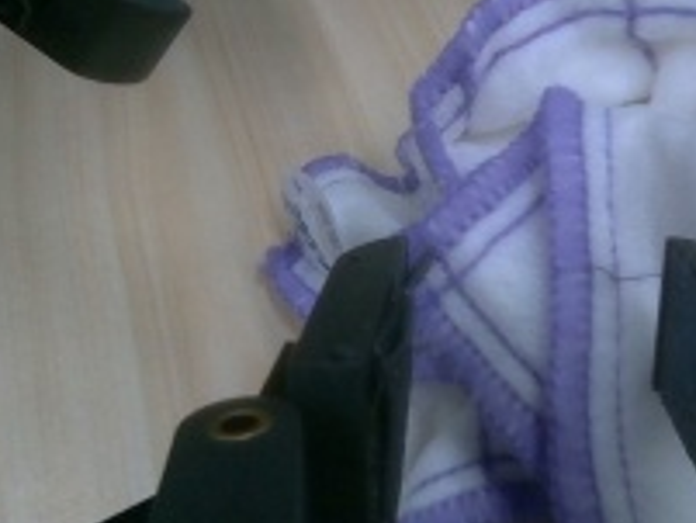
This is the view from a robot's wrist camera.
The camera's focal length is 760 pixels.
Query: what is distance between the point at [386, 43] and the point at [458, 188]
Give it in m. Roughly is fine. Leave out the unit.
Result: 0.09
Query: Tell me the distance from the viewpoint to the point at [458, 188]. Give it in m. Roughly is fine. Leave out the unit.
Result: 0.12
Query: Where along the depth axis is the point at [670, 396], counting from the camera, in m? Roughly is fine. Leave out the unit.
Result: 0.09
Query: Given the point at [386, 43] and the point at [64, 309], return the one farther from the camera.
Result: point at [386, 43]
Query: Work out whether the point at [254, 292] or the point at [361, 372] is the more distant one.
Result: point at [254, 292]
